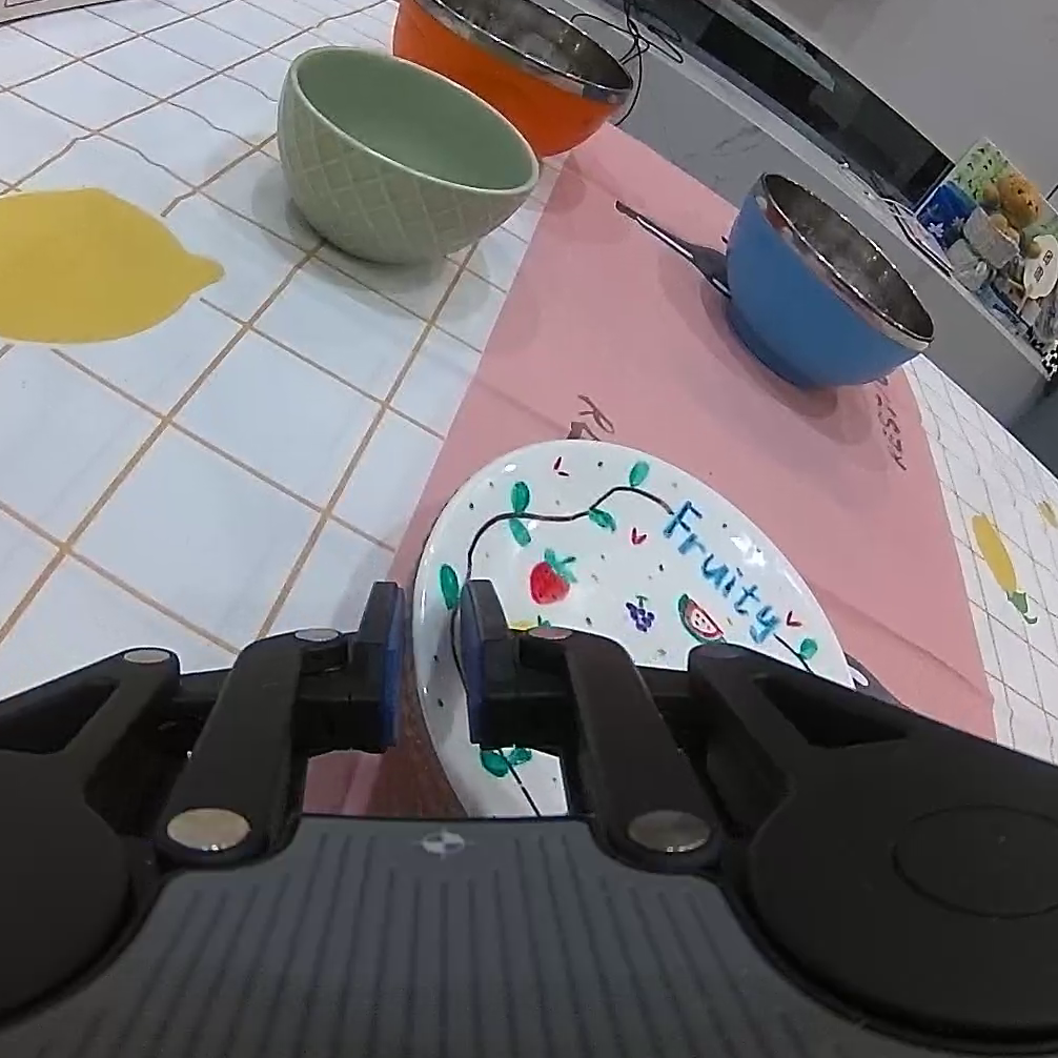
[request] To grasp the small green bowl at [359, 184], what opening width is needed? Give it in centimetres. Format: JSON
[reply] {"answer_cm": 8.3}
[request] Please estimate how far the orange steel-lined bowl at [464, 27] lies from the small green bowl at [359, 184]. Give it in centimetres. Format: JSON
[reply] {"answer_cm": 13.0}
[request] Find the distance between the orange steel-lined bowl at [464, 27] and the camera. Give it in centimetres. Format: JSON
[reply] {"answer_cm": 31.5}
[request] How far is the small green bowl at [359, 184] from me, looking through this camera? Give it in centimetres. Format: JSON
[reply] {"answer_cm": 23.7}
